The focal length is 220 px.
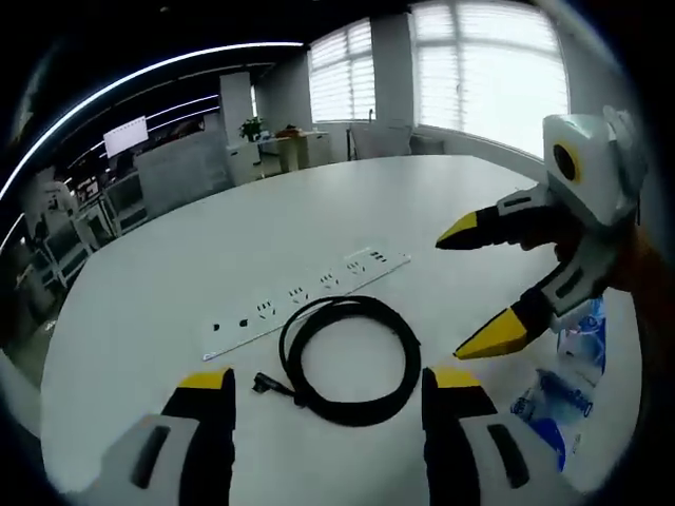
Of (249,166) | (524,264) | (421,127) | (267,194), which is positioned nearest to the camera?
(524,264)

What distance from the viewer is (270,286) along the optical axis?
0.28 meters

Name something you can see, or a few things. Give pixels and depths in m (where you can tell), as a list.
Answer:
- long white power strip [306, 290]: 0.267 m
- white bench [159, 295]: 0.265 m
- coiled black cable [348, 357]

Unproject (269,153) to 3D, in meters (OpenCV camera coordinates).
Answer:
(-1.437, -2.615, 4.458)

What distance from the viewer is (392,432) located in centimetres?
13.4

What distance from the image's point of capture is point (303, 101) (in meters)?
3.54

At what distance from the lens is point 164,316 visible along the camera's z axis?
234 mm

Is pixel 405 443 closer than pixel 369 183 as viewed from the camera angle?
Yes

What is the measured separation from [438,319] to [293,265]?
0.20 m

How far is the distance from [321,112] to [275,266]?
419.1cm

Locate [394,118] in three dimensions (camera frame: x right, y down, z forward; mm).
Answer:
(776, -1863, 2243)

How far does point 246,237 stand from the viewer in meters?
0.38

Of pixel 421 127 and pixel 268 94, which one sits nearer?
pixel 421 127

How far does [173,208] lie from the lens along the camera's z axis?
0.78m

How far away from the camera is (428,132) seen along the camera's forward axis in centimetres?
197.3

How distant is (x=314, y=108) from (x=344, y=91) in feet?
3.16

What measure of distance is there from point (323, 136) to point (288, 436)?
327.6 centimetres

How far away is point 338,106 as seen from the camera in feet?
9.77
